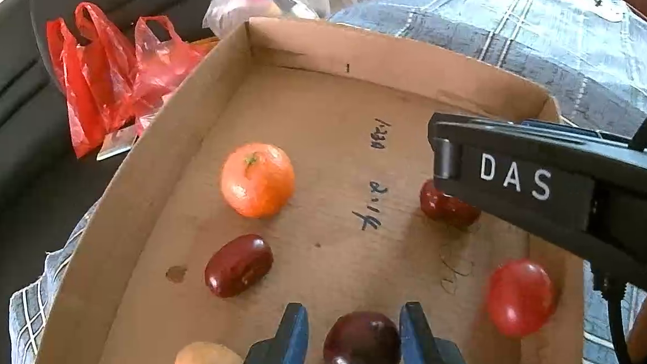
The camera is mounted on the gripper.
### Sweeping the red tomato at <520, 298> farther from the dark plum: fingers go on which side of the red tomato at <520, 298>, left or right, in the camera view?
Left

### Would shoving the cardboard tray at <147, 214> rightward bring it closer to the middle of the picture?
Yes

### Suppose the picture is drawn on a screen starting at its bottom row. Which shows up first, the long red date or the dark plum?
The dark plum

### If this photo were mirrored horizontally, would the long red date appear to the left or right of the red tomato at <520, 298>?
Right

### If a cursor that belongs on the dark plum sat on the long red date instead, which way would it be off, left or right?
Left

